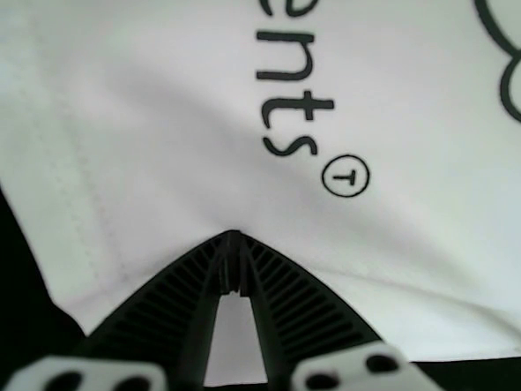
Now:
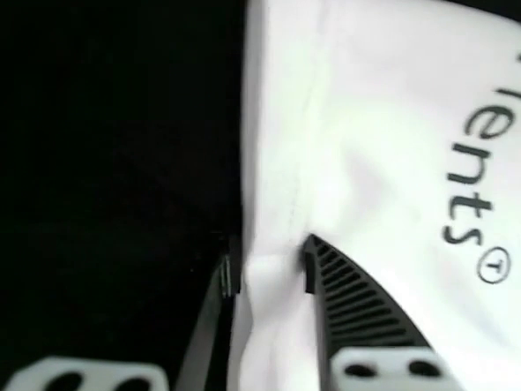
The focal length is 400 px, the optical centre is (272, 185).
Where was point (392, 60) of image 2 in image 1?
out of view
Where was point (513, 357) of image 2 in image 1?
[419, 268]
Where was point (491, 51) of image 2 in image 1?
out of view
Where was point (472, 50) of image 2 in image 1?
out of view
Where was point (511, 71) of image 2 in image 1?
out of view
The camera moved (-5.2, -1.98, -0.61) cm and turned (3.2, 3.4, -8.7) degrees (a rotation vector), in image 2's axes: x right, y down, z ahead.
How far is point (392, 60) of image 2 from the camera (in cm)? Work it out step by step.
In image 1: out of view, so can't triangulate
Estimated depth: about 12.8 cm
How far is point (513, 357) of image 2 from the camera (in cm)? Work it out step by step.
In image 1: (419, 268)
Lens distortion: small
Corrected for the turn = (419, 268) rotated by (-3.2, -3.4, 8.7) degrees = (379, 309)
Parallax in x = 379 - 513 = -134 px
Pixels from centre = 379 - 272 = 107 px
Depth = (focal length * move right - pixels from centre * move ahead) / parallax = (400 * (-5.2) - 107 * (-0.61)) / (-134) = (-2080 - (-65.27)) / (-134) = -2014.73 / (-134) = 15.0 cm
